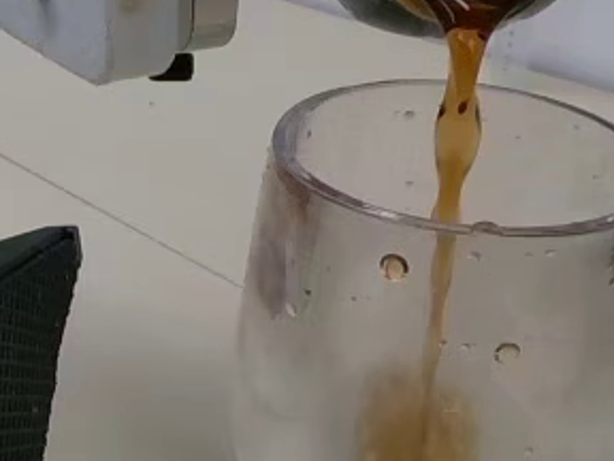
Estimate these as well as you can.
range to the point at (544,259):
11.4cm
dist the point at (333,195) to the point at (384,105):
3.3cm
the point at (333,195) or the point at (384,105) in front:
The point at (333,195)
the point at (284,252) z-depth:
13.4cm
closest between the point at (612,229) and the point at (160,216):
The point at (612,229)
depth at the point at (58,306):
9.4cm
